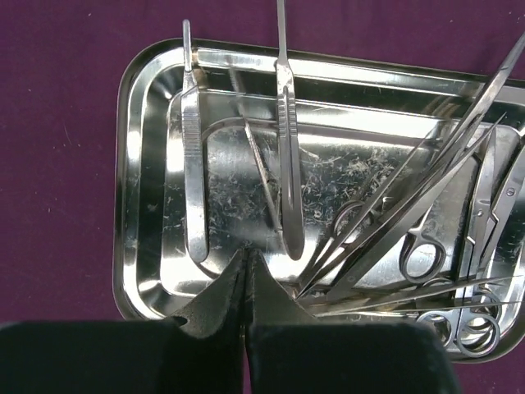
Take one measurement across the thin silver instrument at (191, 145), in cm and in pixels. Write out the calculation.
True size ≈ 13.0 cm
Opposite edges: (185, 20), (198, 261)
Size in pixels = √((198 - 185)² + (261 - 20)²) = 241 px
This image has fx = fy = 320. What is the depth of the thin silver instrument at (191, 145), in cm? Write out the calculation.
Depth = focal length × true size / size in pixels = 320 × 13.0 / 241 = 17.3 cm
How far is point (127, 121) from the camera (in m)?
0.169
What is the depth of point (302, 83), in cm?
17.1
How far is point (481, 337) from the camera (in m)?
0.199
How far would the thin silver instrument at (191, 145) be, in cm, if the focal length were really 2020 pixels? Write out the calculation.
Depth = focal length × true size / size in pixels = 2020 × 13.0 / 241 = 109.0 cm
